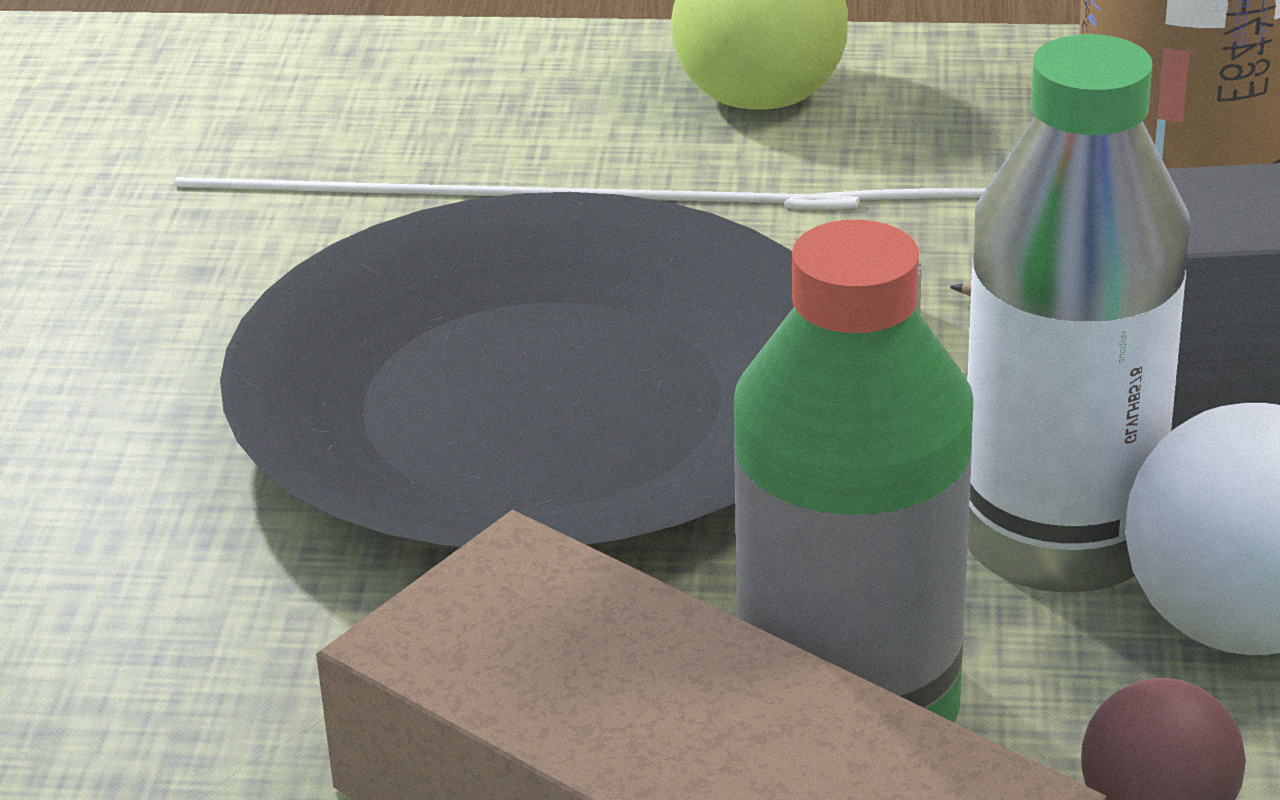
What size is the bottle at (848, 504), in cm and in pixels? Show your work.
Real size: about 11.3 cm
Edge pixels: (842, 668), (861, 220)
Apparent size = sqrt((861 - 842)^2 + (668 - 220)^2) = 448 px
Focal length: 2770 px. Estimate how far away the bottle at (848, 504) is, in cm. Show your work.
Distance from the camera = focal length * real size / apparent size = 2770 * 11.3 / 448 = 69.9 cm
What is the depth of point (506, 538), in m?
0.72
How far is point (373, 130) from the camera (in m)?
1.00
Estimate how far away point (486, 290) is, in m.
0.89
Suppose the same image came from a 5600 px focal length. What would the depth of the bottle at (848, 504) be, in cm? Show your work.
Distance from the camera = focal length * real size / apparent size = 5600 * 11.3 / 448 = 141.3 cm
